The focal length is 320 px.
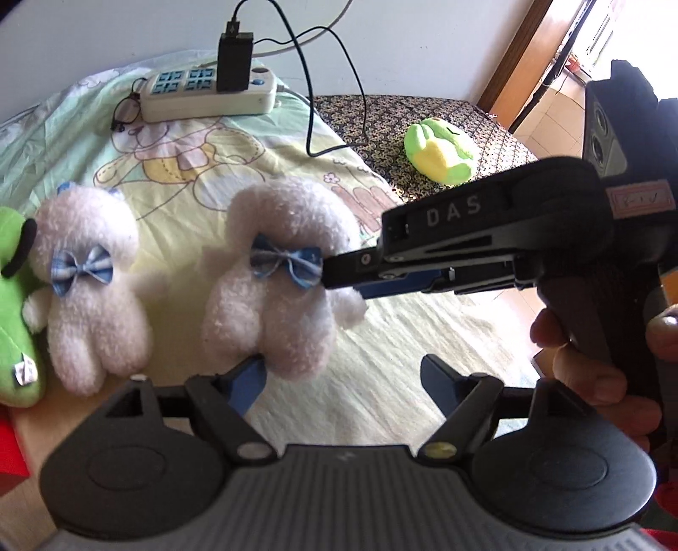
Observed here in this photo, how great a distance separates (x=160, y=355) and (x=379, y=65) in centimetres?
79.4

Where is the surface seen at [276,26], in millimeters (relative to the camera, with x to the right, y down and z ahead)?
(-136, -482, 439)

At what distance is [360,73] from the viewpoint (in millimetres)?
652

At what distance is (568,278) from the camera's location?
10.2 cm

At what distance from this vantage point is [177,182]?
23.8 cm

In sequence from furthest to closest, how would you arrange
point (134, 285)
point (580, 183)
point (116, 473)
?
point (134, 285)
point (580, 183)
point (116, 473)

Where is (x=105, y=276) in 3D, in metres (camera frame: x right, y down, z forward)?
(-0.133, -0.003, 0.135)

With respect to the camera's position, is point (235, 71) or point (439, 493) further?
point (235, 71)

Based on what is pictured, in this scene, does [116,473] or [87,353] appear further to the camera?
[87,353]

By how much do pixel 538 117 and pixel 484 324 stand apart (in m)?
2.339

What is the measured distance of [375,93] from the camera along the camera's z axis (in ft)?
2.412

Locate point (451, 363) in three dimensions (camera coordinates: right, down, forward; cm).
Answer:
(7.4, 5.9, 21.4)

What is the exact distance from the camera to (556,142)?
180.2 centimetres

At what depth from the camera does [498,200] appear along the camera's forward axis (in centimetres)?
8.2

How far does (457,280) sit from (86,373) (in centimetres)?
20.6

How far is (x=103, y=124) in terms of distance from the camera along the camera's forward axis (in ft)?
0.826

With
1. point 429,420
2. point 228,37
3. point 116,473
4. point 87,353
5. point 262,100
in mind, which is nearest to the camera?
point 116,473

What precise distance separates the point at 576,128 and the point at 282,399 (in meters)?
2.474

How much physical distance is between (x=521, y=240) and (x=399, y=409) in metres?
0.134

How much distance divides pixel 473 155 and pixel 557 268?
54.7 centimetres

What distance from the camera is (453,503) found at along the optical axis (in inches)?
1.72

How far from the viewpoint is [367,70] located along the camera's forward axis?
0.655m
